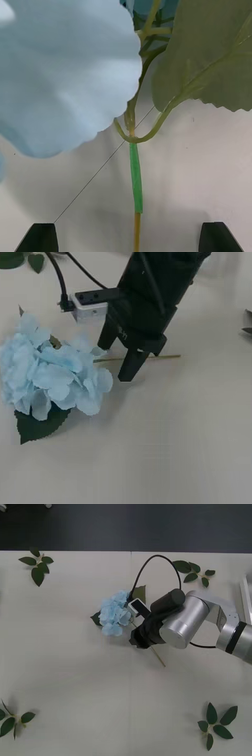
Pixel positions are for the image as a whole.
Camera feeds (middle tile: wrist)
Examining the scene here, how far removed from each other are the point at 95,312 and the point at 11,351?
0.123 m

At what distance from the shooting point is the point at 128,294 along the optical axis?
41.5 centimetres

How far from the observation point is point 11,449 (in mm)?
400

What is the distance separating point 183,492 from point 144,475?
5.4 centimetres

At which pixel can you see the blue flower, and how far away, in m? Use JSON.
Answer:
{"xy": [45, 374], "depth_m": 0.389}

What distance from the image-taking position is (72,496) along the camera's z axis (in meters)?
0.382

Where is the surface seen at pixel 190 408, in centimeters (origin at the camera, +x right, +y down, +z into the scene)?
(9.8, 4.6, 49.5)

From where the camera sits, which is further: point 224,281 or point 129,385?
point 224,281

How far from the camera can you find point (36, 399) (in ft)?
1.329

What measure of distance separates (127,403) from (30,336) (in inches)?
6.57

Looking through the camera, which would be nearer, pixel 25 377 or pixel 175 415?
pixel 25 377

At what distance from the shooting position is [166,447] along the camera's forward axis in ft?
1.464

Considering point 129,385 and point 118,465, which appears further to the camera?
point 129,385

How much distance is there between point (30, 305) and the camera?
1.840 feet

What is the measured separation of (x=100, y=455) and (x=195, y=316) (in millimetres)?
356

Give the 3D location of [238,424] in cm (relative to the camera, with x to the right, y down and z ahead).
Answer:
(17.4, 7.2, 49.7)

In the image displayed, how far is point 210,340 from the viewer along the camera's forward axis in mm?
602

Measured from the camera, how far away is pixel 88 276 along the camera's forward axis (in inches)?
25.33
